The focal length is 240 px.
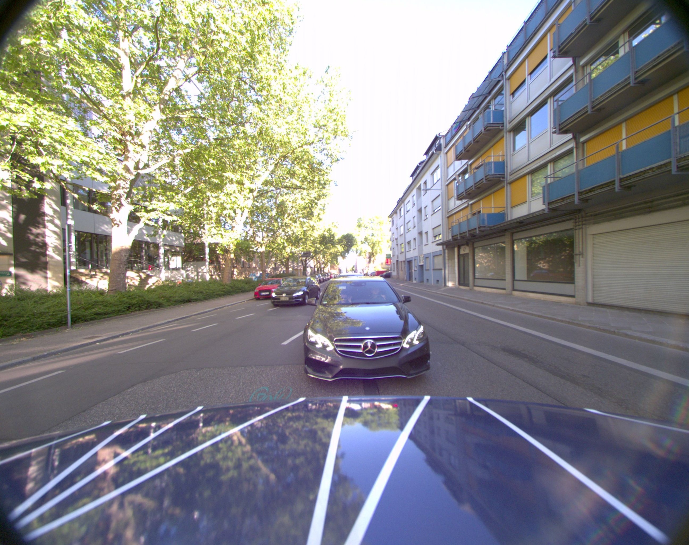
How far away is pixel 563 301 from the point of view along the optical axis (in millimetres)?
9864

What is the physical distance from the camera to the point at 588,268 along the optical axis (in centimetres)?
879

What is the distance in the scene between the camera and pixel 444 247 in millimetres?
21508

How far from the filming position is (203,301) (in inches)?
571

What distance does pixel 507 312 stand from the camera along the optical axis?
965 centimetres

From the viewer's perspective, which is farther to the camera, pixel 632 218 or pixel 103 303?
pixel 103 303

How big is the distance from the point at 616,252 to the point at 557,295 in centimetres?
276

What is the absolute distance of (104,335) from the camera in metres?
7.29

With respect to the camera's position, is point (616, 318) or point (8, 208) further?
point (8, 208)

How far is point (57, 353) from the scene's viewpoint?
228 inches

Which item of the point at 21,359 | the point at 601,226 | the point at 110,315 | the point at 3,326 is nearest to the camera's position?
the point at 21,359

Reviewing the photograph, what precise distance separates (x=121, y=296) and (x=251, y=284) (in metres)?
13.1

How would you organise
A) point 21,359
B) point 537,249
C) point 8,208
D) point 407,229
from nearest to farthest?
point 21,359 → point 8,208 → point 537,249 → point 407,229

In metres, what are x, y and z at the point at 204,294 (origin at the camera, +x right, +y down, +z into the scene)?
(-8.70, 1.20, 14.85)

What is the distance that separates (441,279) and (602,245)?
14357 mm

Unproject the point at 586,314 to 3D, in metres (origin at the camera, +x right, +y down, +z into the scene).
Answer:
(7.98, 1.32, 8.02)

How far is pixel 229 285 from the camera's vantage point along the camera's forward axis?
721 inches

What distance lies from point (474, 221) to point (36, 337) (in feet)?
59.2

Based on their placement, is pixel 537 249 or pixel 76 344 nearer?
pixel 76 344

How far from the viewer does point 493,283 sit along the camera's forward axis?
48.3 feet

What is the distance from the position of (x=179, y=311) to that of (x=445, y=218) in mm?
20429

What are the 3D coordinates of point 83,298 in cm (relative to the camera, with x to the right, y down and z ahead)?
(-962, 84, 888)

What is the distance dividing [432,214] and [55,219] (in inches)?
1092
